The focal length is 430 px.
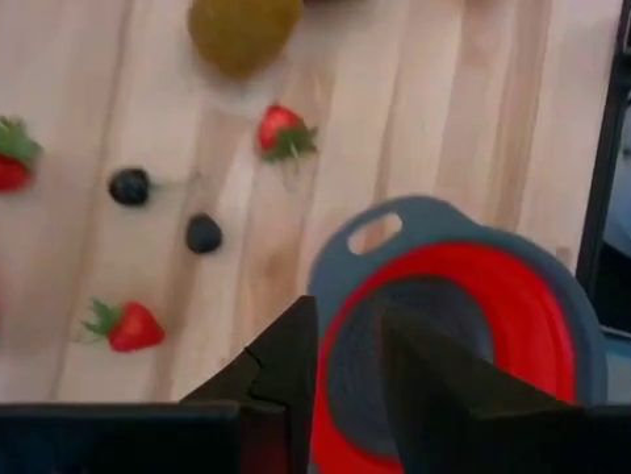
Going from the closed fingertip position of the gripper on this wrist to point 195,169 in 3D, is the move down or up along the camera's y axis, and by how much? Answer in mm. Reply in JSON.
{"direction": "up", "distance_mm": 65}

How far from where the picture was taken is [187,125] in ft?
0.923

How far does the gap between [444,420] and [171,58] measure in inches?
11.11

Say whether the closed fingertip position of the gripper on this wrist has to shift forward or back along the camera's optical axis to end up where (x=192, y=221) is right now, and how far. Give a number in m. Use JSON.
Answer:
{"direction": "forward", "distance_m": 0.166}

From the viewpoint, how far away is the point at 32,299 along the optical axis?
0.262 metres

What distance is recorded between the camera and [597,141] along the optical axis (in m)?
0.357

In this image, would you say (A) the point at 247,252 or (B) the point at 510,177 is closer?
(A) the point at 247,252

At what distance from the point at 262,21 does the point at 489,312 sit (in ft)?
0.810

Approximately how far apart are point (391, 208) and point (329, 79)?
124mm

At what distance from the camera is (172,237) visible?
11.05 inches

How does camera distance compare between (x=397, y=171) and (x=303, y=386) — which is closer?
(x=303, y=386)

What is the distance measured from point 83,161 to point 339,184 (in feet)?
0.558

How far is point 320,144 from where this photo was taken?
0.993 feet

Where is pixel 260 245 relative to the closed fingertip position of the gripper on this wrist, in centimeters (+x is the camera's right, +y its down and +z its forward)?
(-4.6, -1.4, 18.5)

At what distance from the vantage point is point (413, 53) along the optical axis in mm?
317

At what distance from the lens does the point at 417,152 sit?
0.320 metres

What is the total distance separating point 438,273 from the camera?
29.8 centimetres

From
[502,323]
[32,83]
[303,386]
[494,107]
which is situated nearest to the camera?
[303,386]

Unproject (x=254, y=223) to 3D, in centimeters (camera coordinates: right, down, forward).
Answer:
(-4.2, -0.9, 29.3)

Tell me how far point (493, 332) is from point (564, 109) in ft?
0.627

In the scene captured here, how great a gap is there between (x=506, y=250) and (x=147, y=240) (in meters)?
0.223

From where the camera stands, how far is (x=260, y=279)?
11.62 inches

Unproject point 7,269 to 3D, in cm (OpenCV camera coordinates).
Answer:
(-19.2, 2.0, 25.8)

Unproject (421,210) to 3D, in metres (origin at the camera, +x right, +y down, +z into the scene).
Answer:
(0.058, -0.015, 0.233)

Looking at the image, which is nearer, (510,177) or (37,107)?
(37,107)

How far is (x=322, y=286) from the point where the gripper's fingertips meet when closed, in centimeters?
11.3

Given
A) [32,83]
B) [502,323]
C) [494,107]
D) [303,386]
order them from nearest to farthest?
[303,386] < [32,83] < [502,323] < [494,107]
